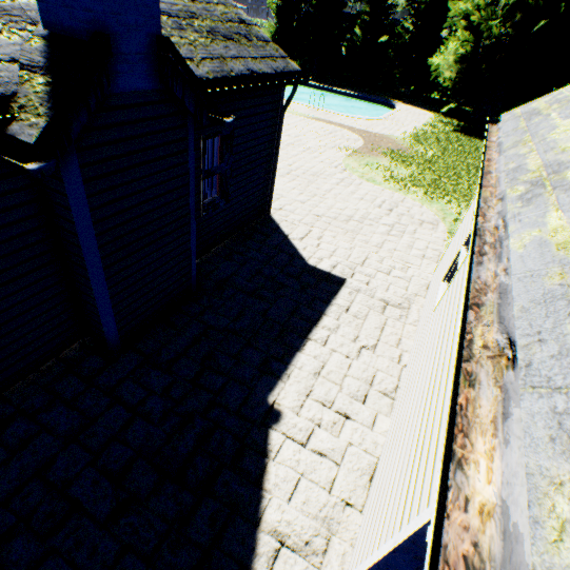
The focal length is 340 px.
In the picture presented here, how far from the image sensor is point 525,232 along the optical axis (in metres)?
2.27

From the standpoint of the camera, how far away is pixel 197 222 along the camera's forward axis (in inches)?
275

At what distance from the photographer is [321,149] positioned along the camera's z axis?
52.3 ft

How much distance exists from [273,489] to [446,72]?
97.1 ft

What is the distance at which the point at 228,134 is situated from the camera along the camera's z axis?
6948 millimetres

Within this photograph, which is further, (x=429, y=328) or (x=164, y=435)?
(x=429, y=328)

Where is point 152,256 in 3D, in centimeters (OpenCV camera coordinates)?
(-205, -43, 518)

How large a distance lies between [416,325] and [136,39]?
20.8 ft

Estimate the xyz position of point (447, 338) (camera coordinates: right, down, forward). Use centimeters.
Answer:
(186, 63, 389)

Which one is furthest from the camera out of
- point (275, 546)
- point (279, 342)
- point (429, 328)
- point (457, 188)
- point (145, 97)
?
point (457, 188)

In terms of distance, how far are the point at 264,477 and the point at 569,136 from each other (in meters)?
5.12

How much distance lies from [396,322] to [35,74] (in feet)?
21.3

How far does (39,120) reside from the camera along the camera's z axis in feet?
9.91

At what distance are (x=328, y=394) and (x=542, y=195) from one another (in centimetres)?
373

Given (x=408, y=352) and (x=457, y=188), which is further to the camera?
(x=457, y=188)

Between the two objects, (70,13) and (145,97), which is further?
(145,97)

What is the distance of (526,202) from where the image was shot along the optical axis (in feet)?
8.80

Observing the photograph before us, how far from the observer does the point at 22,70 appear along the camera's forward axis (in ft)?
10.7

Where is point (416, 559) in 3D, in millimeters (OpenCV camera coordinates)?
(983, 2058, 2431)

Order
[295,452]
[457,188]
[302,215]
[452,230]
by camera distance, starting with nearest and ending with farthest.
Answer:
[295,452], [302,215], [452,230], [457,188]

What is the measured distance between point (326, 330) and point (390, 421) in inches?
78.4

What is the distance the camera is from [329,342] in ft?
20.1

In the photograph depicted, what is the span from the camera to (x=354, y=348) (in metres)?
6.11
